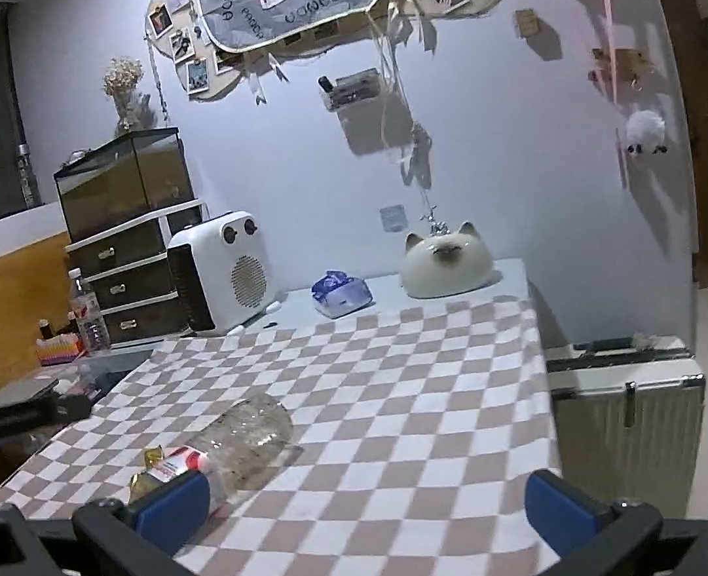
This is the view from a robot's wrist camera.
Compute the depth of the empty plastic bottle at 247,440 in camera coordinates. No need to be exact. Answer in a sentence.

The camera is 18 in from the empty plastic bottle at 247,440.

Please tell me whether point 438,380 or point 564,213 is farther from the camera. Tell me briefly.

Point 564,213, I'd say.

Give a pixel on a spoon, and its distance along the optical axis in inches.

This photo doesn't show any spoon.

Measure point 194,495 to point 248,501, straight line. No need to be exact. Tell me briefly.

~14 in

